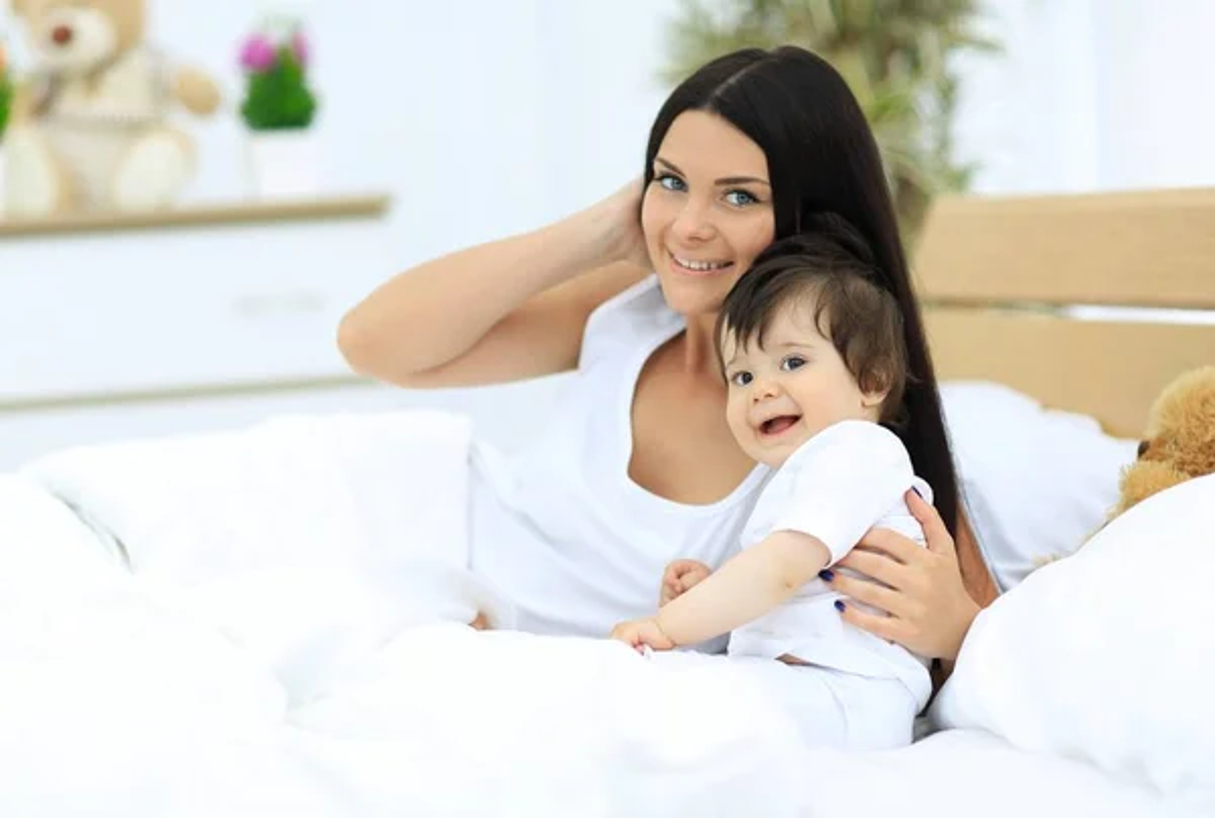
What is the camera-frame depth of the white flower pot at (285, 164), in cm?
471.9
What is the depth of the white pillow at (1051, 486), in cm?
288.1
